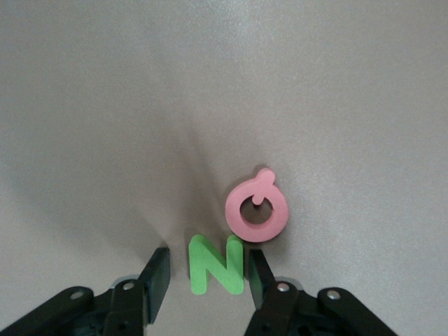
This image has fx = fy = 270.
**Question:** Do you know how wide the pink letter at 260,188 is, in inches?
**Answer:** 1.2 in

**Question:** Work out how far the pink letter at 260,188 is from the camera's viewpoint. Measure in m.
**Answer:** 0.137 m

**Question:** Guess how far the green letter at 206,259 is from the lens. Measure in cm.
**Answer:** 14.5 cm

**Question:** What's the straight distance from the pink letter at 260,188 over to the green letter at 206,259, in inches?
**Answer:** 1.9 in

